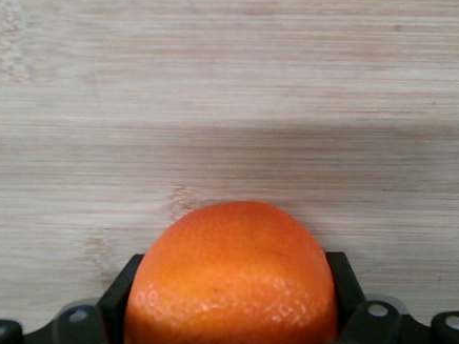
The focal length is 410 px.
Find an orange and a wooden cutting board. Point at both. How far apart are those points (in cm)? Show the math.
Orange: at (232, 292), depth ≈ 11.3 cm
Wooden cutting board: at (418, 121), depth ≈ 14.5 cm
Gap in the image plane ≈ 8.0 cm
Depth gap = 14.5 − 11.3 = 3.2 cm
Straight-line distance = √(gap in the image plane² + depth gap²) = √(8.0² + 3.2²) = 8.6 cm
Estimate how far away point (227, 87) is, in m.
0.144
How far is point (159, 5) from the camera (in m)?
0.140
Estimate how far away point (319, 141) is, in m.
0.147
